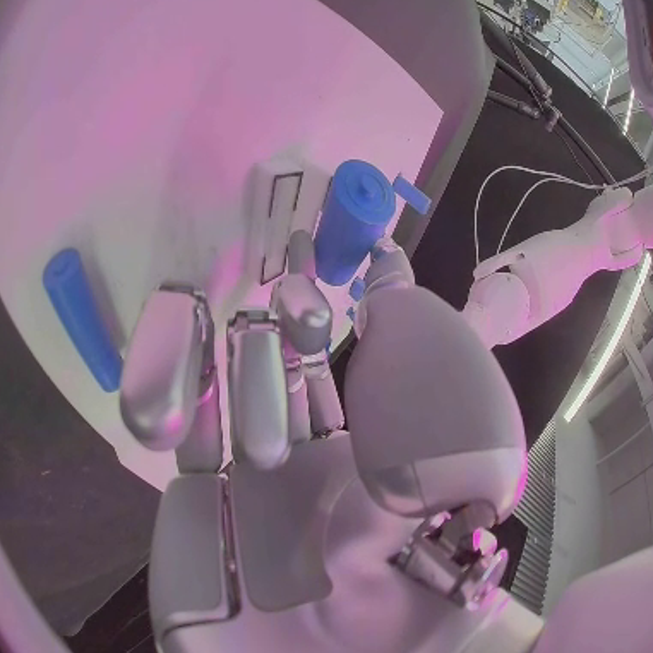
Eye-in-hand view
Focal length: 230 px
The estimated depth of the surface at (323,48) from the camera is 8cm.
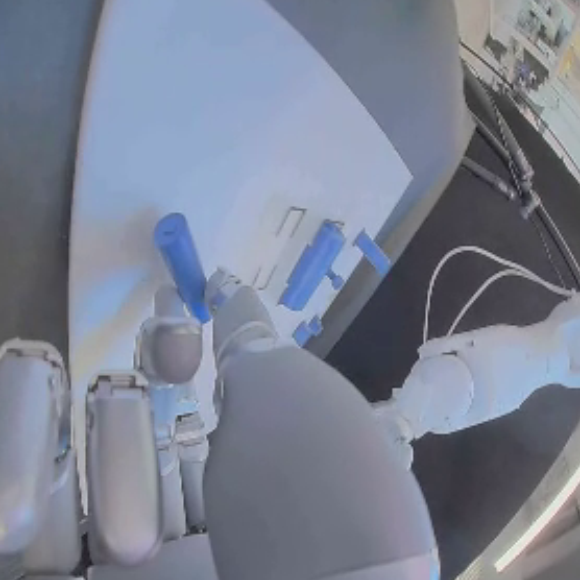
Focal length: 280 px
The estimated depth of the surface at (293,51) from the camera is 12cm.
